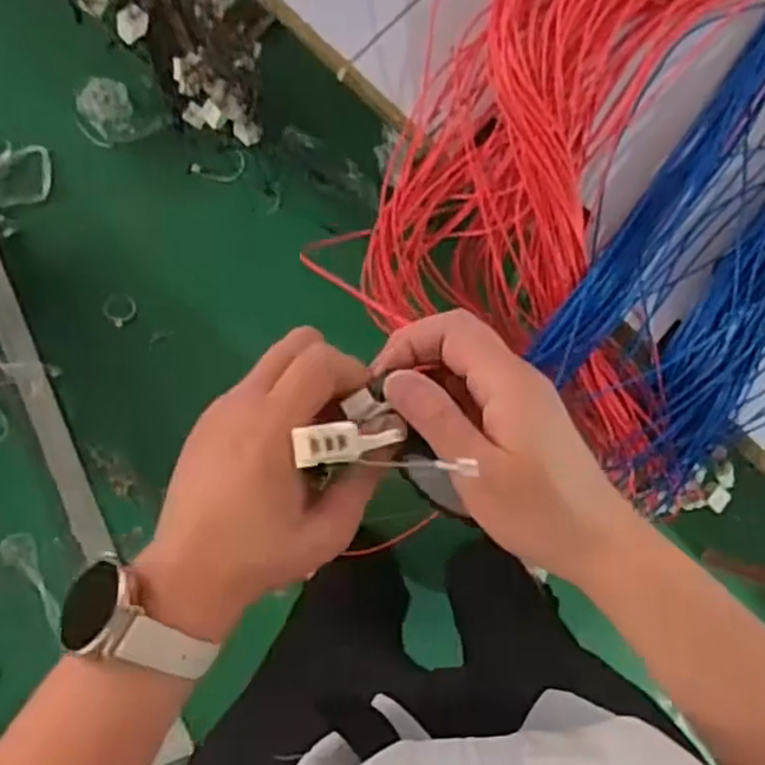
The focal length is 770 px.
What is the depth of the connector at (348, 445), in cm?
30.4
